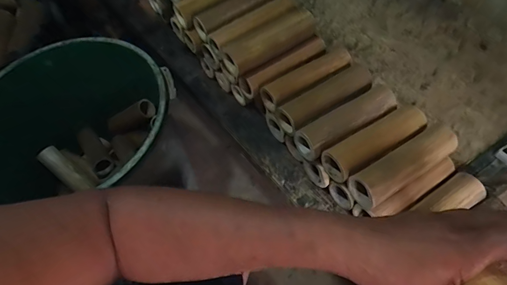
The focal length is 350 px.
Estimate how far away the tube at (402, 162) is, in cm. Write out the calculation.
Opposite edges: (353, 197), (454, 133)
True span ≈ 18.4 cm
Span in the image = sqrt((454 - 353)^2 + (197 - 133)^2) = 120 px
Distance = focal length * true span / span in the image = 350 * 18.4 / 120 = 53.7 cm
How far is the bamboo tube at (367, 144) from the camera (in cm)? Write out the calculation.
Opposite edges: (325, 171), (420, 109)
True span ≈ 18.2 cm
Span in the image = sqrt((420 - 325)^2 + (171 - 109)^2) = 113 px
Distance = focal length * true span / span in the image = 350 * 18.2 / 113 = 56.4 cm
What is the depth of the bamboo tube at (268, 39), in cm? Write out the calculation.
Opposite edges: (224, 65), (313, 19)
True span ≈ 18.1 cm
Span in the image = sqrt((313 - 224)^2 + (65 - 19)^2) = 100 px
Distance = focal length * true span / span in the image = 350 * 18.1 / 100 = 63.4 cm
